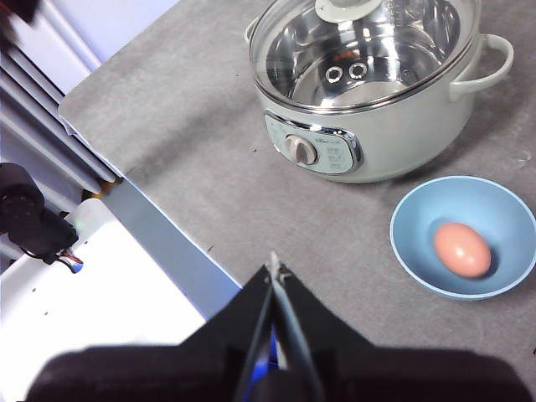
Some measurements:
The brown egg near [462, 249] is positioned to the gripper's right.
Along the tool axis, the brown egg near [462, 249] sits beyond the tool tip by 198 millimetres.
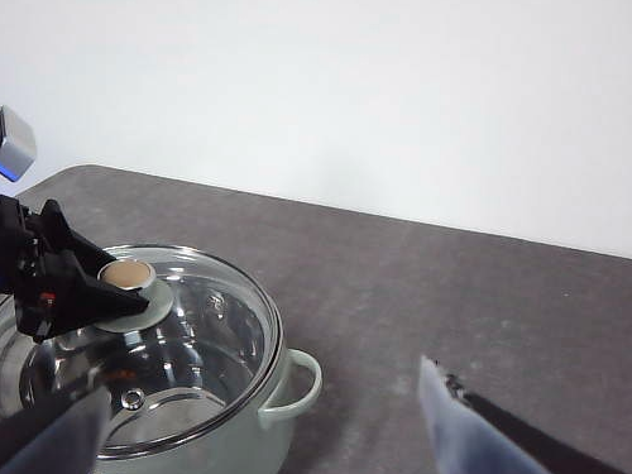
The steamer near [214, 461] is positioned to the gripper's left.
Along the tool axis, the steamer near [214, 461] sits beyond the tool tip by 217 millimetres.
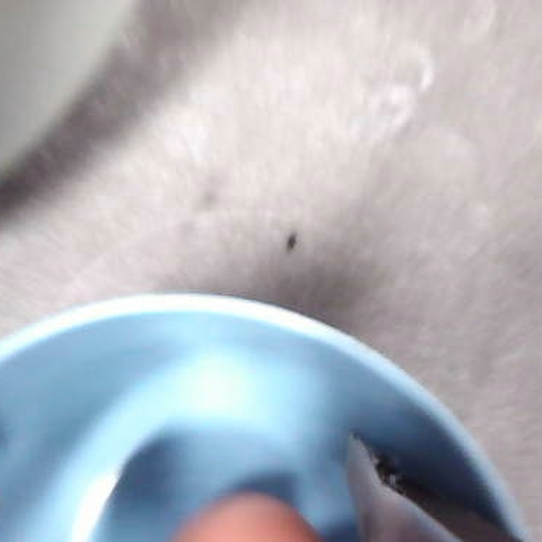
The plate near [35, 433] is positioned to the gripper's left.
Along the tool axis, the plate near [35, 433] sits beyond the tool tip by 7 millimetres.
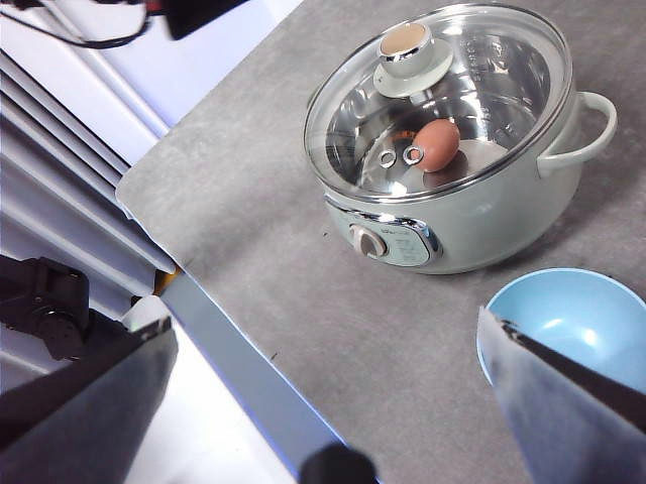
The steamer near [455, 160] is positioned to the gripper's right.
Along the tool axis, the steamer near [455, 160] sits beyond the tool tip by 364 millimetres.
